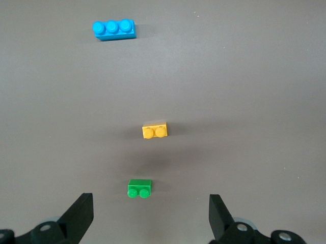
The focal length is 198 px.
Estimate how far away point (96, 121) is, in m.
0.545
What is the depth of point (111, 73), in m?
0.519
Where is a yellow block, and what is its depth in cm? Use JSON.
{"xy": [155, 131], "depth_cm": 51.6}
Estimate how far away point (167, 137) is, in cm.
55.3
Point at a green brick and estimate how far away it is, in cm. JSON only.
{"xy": [139, 188], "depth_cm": 54.4}
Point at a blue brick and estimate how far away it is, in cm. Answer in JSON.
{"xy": [114, 30], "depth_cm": 45.2}
